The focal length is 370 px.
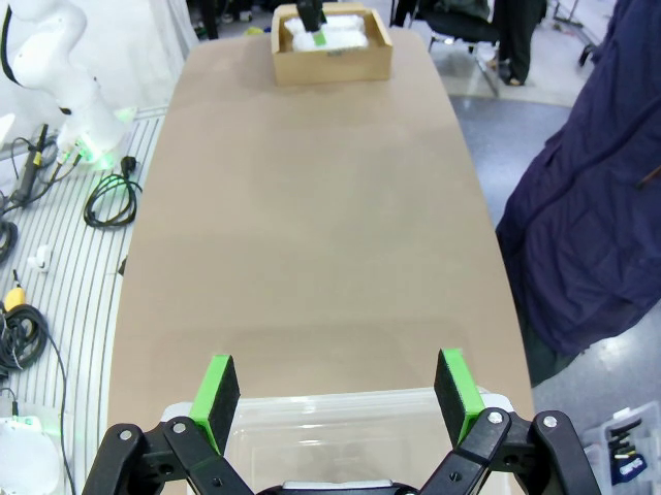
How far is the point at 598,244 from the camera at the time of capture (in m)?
0.463

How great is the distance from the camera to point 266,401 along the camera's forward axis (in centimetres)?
45.3

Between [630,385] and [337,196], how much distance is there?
166.1cm

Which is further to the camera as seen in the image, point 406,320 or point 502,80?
point 502,80

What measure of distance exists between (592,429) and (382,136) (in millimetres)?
1404

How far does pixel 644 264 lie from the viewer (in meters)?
0.396

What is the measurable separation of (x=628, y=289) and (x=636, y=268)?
1.75 inches

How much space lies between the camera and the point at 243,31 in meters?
2.400

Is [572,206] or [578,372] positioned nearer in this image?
[572,206]

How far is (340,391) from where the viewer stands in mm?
462

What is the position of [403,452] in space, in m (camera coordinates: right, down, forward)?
(0.092, 0.250, 0.429)

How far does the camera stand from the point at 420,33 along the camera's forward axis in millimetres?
2307

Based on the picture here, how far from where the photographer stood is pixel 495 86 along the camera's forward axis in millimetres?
2150

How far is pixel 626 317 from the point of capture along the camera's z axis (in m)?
0.483

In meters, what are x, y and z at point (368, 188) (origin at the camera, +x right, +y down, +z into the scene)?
(0.061, -0.111, 0.608)

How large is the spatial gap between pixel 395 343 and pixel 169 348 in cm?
31.3

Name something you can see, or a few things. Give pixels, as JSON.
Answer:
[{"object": "clear plastic bin", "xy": [341, 407]}]

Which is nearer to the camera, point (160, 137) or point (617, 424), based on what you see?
point (160, 137)
